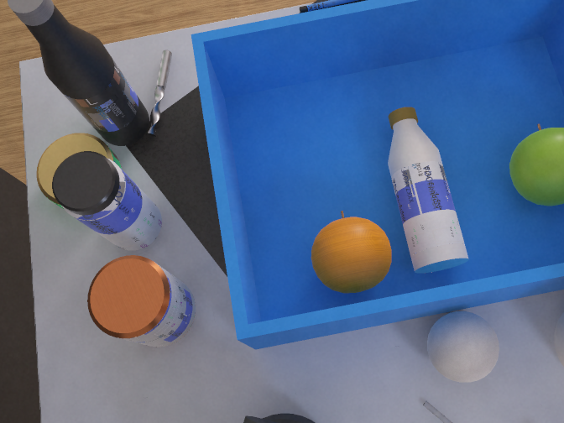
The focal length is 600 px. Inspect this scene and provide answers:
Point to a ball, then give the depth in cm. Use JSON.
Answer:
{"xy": [462, 347], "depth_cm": 53.4}

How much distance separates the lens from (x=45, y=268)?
2.162 feet

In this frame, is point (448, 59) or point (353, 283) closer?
point (353, 283)

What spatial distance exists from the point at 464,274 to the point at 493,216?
0.072m

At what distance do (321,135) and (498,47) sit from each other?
23.4 cm

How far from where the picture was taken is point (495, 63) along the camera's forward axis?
681 millimetres

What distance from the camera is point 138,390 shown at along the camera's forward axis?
61.2cm

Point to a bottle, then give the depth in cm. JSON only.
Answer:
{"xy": [423, 196], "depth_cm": 58.6}

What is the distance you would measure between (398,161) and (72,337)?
38.7 centimetres

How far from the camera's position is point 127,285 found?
53.2 cm

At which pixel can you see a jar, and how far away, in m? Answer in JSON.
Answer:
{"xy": [107, 201], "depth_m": 0.523}

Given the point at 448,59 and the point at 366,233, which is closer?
the point at 366,233

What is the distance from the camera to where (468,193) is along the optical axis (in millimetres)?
639

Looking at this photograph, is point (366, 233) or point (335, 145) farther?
point (335, 145)

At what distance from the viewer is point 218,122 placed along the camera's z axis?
0.580 meters

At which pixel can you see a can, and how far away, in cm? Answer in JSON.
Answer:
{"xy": [140, 302], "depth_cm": 52.6}

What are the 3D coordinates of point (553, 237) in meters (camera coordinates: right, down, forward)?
(0.285, 0.028, 0.617)

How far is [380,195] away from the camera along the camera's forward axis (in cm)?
64.7

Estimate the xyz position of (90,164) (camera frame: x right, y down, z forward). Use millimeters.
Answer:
(-168, -41, 529)

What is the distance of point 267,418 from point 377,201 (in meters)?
0.251

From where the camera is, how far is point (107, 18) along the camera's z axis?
173.3 centimetres
